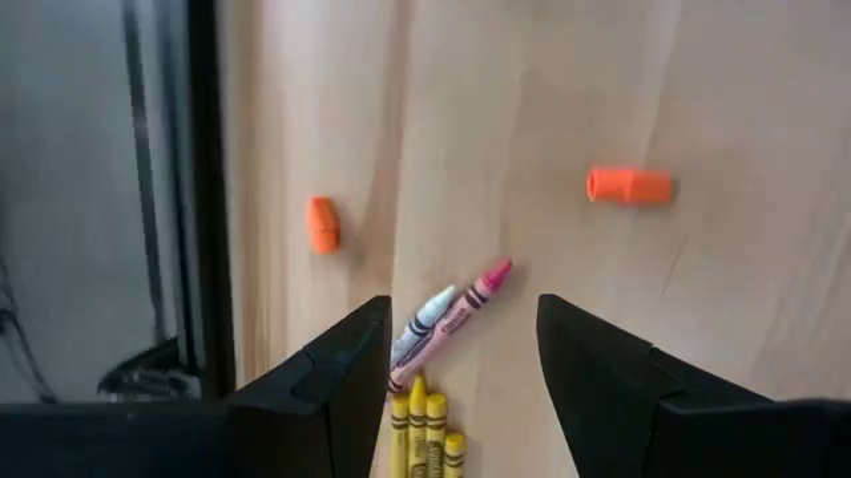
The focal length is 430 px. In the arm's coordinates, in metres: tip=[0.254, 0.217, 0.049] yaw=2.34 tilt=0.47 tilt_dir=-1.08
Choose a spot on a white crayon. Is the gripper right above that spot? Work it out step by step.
White crayon: pixel (430, 312)
Going straight down, the gripper lands at: (525, 261)
Gap right in the image ≈ -0.038 m
Gap up in the image ≈ -0.026 m
Image right, in the arm's axes = (cos(yaw), sin(yaw)) = (cos(2.34), sin(2.34)) = (-0.696, 0.718)
Image up, in the arm's axes = (-sin(yaw), cos(yaw)) = (-0.718, -0.696)
Move = gap right × image right + gap up × image up = -0.038 × (-0.696, 0.718) + (-0.026) × (-0.718, -0.696) = (0.045, -0.009) m
New position = tip + move = (0.254, 0.217) + (0.045, -0.009) = (0.299, 0.208) m
Length of the move = √(0.045² + (-0.009)²) = 0.046 m
Lined up (within 0.02 m)? 0.046 ≥ 0.02, so no
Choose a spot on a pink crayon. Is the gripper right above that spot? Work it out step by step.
Pink crayon: pixel (471, 300)
Going straight down, the gripper lands at: (525, 261)
Gap right in the image ≈ -0.020 m
Gap up in the image ≈ -0.018 m
Image right, in the arm's axes = (cos(yaw), sin(yaw)) = (cos(2.34), sin(2.34)) = (-0.696, 0.718)
Image up, in the arm's axes = (-sin(yaw), cos(yaw)) = (-0.718, -0.696)
Move = gap right × image right + gap up × image up = -0.020 × (-0.696, 0.718) + (-0.018) × (-0.718, -0.696) = (0.027, -0.002) m
New position = tip + move = (0.254, 0.217) + (0.027, -0.002) = (0.281, 0.215) m
Length of the move = √(0.027² + (-0.002)²) = 0.027 m
Lined up (within 0.02 m)? 0.027 ≥ 0.02, so no
